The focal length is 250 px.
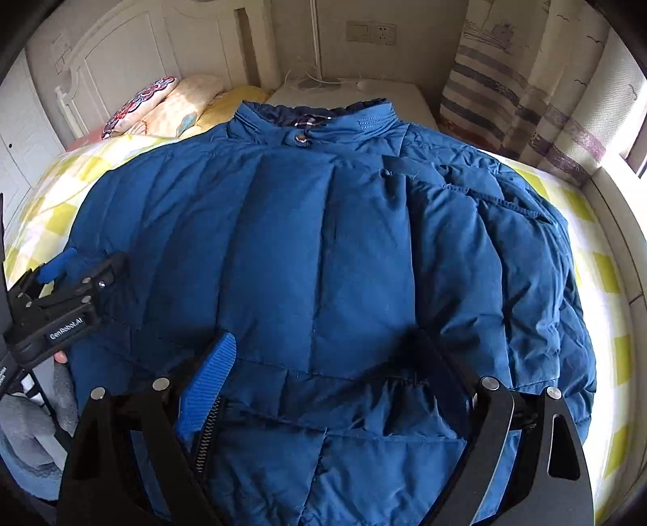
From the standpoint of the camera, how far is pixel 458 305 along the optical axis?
0.337ft

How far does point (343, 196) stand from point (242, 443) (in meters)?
0.15

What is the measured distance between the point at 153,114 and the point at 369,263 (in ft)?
3.01

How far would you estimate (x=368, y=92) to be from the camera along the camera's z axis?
0.65 metres

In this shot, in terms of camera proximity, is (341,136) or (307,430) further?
(341,136)

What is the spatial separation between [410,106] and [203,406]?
2.667 feet

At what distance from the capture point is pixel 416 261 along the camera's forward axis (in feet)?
0.38

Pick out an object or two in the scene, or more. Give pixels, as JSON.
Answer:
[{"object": "zipper", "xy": [204, 441]}]

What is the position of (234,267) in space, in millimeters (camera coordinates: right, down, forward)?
(-46, -1, 122)

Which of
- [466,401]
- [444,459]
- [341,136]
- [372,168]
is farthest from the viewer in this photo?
[341,136]

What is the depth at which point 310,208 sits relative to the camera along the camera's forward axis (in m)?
0.13

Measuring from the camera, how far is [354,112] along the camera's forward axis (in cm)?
21.7

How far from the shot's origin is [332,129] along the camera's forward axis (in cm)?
21.5

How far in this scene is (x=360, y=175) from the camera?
0.14 m

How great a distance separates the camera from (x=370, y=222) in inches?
5.00

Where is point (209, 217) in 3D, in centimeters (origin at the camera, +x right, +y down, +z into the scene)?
(-7.1, -3.1, 13.9)

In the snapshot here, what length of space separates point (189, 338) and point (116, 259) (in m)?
0.10

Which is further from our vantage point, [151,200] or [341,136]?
[341,136]
